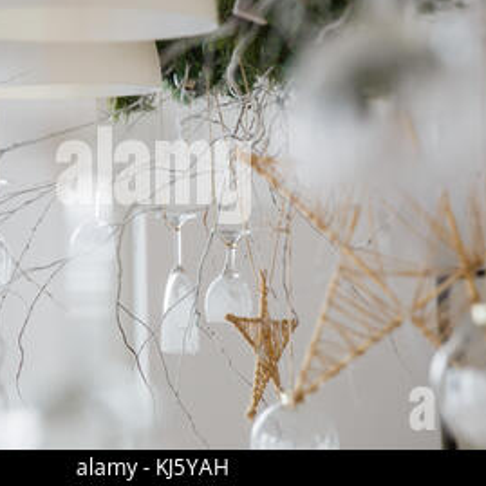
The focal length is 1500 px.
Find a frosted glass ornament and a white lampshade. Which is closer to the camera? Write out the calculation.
Frosted glass ornament: at (293, 429), depth ~ 166.0 cm
White lampshade: at (58, 69), depth ~ 198.9 cm
Compare the depths: 166.0 < 198.9
Answer: frosted glass ornament
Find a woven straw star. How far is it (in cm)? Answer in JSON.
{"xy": [264, 345], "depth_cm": 213.8}
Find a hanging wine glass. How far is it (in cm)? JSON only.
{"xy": [179, 297], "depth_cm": 229.1}
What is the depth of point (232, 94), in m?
2.40
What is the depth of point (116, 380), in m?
1.56
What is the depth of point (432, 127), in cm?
150.9
